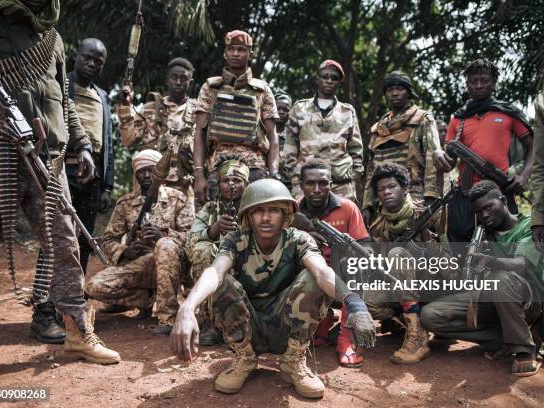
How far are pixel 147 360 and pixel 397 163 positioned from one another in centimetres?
322

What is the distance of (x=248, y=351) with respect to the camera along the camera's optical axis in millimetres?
3620

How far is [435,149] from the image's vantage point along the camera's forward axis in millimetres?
5583

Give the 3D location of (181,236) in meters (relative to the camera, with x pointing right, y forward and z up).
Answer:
(-0.83, 5.16, -0.30)

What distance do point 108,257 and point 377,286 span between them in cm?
262

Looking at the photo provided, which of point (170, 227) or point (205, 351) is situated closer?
point (205, 351)

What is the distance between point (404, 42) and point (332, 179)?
26.3 feet

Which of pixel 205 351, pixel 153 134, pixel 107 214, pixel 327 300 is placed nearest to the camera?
pixel 327 300

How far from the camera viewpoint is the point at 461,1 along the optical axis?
11671 mm

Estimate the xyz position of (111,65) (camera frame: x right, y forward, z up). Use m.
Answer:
(-2.98, 10.45, 2.57)

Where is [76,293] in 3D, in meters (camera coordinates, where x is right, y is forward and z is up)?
(-1.31, 3.78, -0.60)

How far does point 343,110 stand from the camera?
5916mm

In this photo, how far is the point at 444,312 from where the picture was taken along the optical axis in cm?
431

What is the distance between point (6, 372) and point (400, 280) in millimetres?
2927

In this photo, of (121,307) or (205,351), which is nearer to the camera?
(205,351)

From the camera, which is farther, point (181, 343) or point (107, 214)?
point (107, 214)

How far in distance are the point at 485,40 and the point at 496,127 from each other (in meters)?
7.47

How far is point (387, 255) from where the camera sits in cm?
465

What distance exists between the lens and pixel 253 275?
372 centimetres

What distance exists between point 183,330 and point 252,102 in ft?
8.97

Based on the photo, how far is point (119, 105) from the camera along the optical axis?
6.50 m

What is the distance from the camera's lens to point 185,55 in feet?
36.0

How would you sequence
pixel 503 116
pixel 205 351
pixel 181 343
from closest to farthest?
1. pixel 181 343
2. pixel 205 351
3. pixel 503 116
